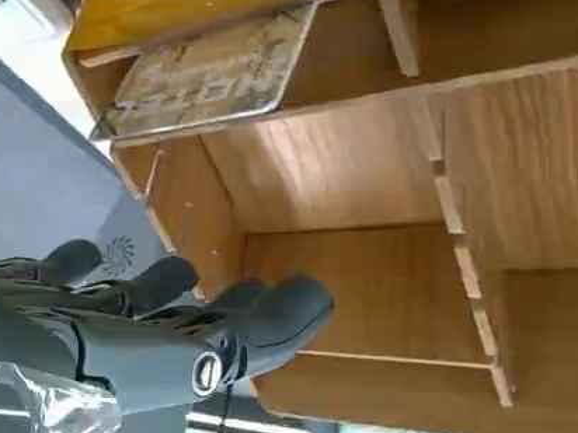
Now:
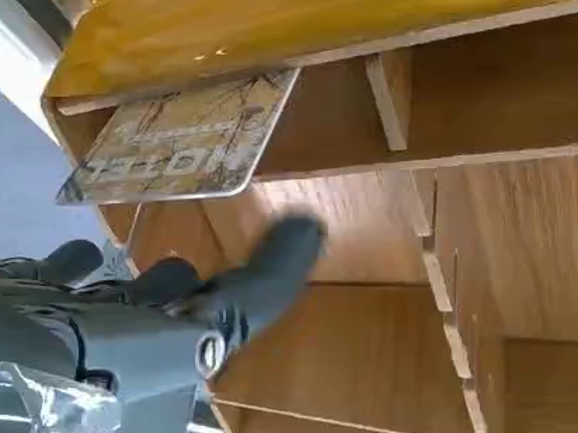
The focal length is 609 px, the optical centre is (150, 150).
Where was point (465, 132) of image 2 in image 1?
[473, 55]
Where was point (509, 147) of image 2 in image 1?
[516, 65]
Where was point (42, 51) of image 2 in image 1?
[55, 16]
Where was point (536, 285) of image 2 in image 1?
[536, 215]
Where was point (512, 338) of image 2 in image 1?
[513, 270]
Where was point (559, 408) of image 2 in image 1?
[561, 330]
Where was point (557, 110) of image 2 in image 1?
[559, 28]
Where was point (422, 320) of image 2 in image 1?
[430, 256]
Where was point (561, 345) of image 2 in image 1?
[561, 273]
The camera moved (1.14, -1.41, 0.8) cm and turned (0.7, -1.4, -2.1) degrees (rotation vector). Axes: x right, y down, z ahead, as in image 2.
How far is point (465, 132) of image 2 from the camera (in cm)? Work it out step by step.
Same point in image 1: (473, 55)
Lens distortion: small
Corrected for the turn = (473, 55) rotated by (-0.7, 1.4, 2.1) degrees = (495, 74)
Disparity in y = 74 − 132 = -58 px
Pixels from centre = 74 − 150 = -76 px
Depth = (focal length × move down − pixels from centre × move ahead) / disparity = (609 × (-1.41) − (-76) × 0.8) / (-58) = (-858.69 − (-60.8)) / (-58) = -797.89 / (-58) = 13.8 cm
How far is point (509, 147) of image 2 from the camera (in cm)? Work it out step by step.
Same point in image 1: (516, 65)
Lens distortion: small
Corrected for the turn = (516, 65) rotated by (-0.7, 1.4, 2.1) degrees = (539, 85)
Disparity in y = 85 − 147 = -62 px
Pixels from centre = 85 − 150 = -65 px
Depth = (focal length × move down − pixels from centre × move ahead) / disparity = (609 × (-1.41) − (-65) × 0.8) / (-62) = (-858.69 − (-52)) / (-62) = -806.69 / (-62) = 13.0 cm
